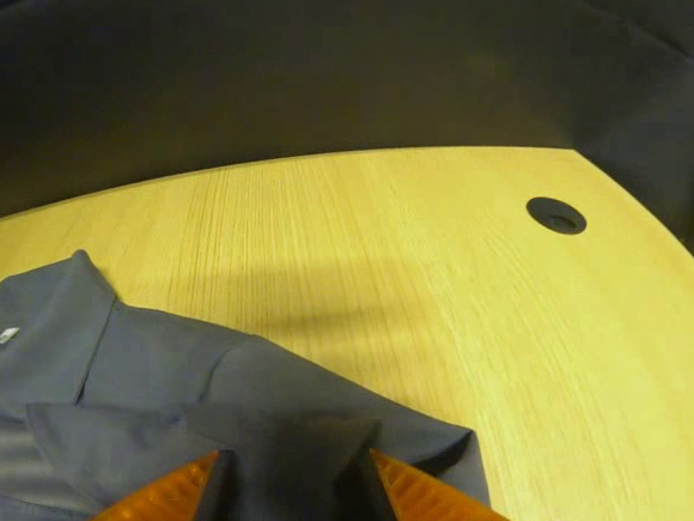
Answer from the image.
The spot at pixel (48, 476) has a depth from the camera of 10.9 cm.
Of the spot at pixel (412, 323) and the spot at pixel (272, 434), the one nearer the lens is the spot at pixel (272, 434).
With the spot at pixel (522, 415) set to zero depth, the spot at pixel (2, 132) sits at 5.8 cm.
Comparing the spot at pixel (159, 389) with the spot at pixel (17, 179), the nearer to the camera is the spot at pixel (159, 389).
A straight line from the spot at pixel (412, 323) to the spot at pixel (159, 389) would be 13.6 cm long.
